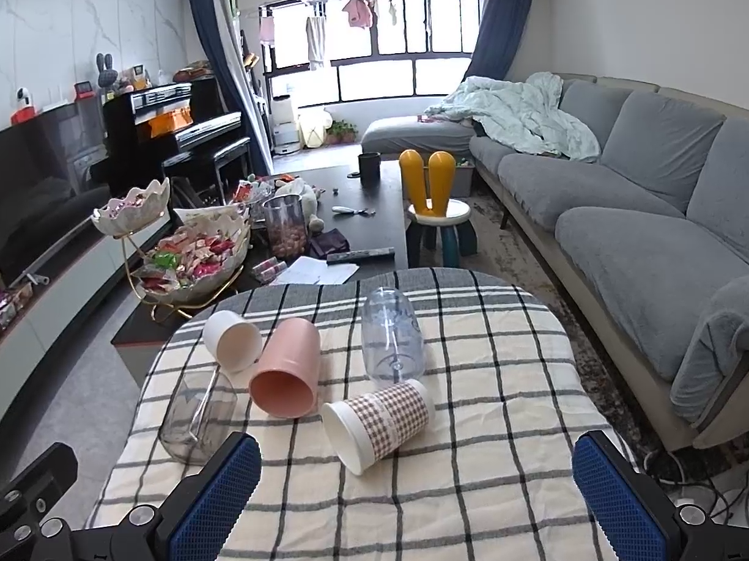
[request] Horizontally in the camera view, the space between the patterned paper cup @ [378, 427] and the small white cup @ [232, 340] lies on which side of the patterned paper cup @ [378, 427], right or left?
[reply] left
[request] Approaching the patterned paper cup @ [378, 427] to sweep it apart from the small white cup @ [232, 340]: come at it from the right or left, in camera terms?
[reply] left
